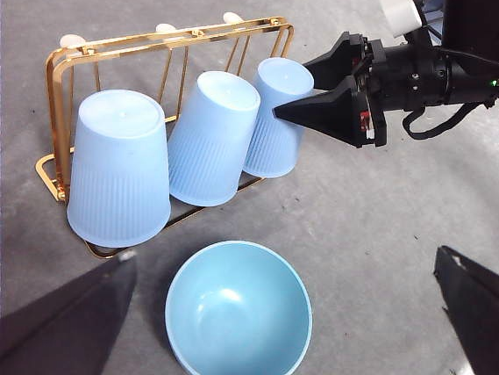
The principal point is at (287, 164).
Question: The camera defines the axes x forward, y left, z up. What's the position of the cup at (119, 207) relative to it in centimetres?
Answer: [30.7, 12.8, -3.3]

